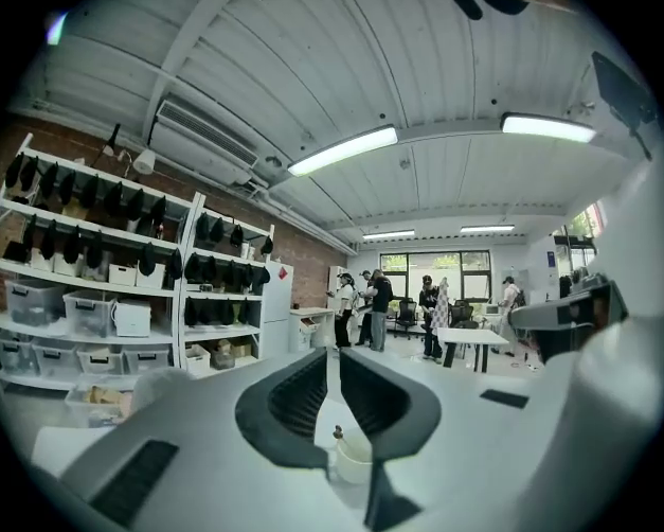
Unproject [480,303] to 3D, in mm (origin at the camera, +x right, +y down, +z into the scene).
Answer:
(4732, 1183, 3977)

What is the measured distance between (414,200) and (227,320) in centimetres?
380.1

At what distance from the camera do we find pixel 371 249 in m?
5.95

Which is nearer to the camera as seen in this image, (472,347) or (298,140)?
(298,140)

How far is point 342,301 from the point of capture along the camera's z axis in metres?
3.31

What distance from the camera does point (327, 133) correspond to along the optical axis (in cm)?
168.4

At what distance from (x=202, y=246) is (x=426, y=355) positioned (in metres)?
4.36

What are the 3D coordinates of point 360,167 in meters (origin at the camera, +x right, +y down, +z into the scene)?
(0.450, -1.550, 2.293)

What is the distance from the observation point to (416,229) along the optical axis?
4377 millimetres

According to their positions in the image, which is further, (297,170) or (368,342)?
(368,342)

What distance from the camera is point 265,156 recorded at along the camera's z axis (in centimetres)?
205.3

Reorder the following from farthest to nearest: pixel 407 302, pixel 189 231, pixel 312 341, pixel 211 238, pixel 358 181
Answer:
pixel 407 302 > pixel 312 341 > pixel 358 181 > pixel 211 238 > pixel 189 231

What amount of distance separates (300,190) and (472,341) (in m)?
3.52

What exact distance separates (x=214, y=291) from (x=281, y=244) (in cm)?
198.7

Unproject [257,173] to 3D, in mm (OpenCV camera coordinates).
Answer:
(-1279, -1611, 2419)

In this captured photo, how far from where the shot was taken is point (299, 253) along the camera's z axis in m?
4.01

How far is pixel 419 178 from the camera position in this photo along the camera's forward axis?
2324mm

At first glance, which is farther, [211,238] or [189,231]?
[211,238]

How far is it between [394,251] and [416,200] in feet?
9.24

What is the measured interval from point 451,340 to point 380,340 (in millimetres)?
1892

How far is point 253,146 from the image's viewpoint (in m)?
1.85

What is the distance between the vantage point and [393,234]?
3.83 metres

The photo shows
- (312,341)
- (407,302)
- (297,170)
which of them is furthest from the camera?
(407,302)
